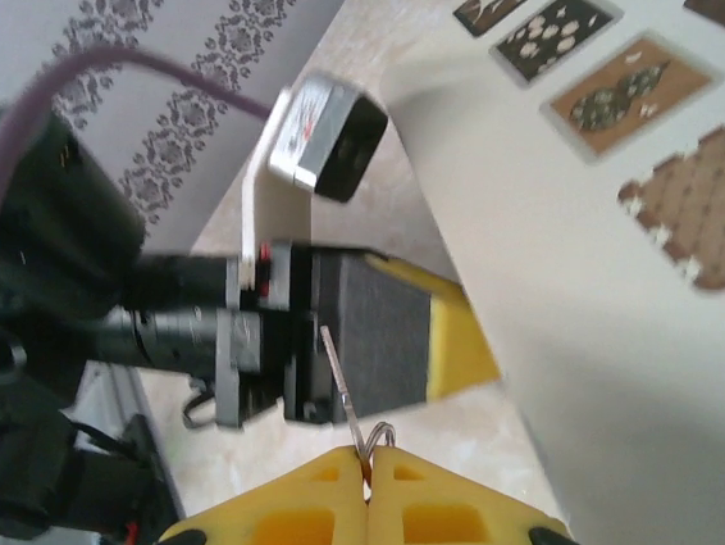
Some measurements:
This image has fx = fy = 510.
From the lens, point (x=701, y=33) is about fourteen centimetres away.
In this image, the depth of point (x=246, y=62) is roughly seventy centimetres.
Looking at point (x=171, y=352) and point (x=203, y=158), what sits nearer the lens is point (x=171, y=352).
